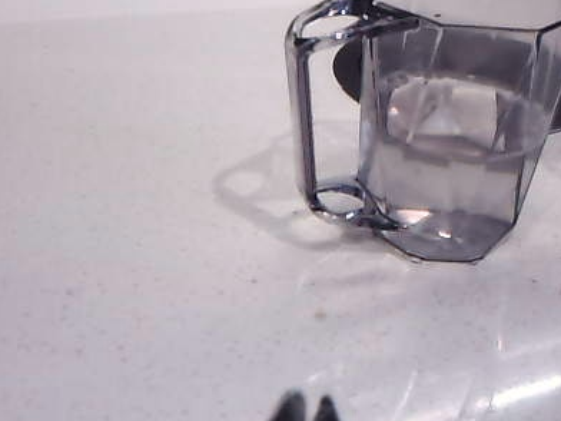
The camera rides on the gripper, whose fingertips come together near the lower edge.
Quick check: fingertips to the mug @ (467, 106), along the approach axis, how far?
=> 5.4 in
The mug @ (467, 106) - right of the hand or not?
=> yep
